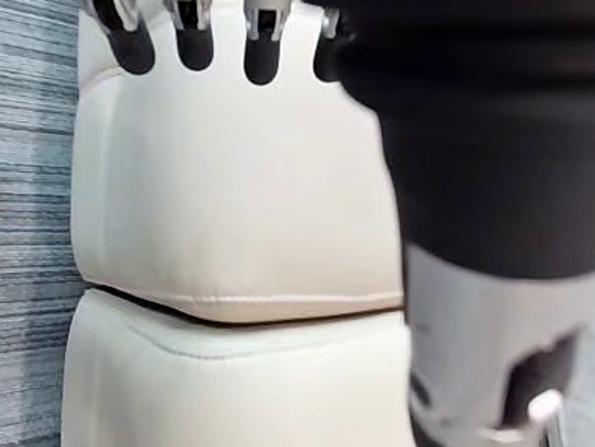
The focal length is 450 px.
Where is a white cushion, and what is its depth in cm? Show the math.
Location: (233, 199)
Edge pixels: (213, 6), (243, 319)
Size in pixels = sqrt((243 - 213)^2 + (319 - 6)^2) = 314 px
True size ≈ 19.8 cm
Distance from the camera = focal length * true size / size in pixels = 450 * 19.8 / 314 = 28.4 cm
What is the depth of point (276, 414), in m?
0.273
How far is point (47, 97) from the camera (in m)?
0.588
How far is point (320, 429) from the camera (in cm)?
27.9
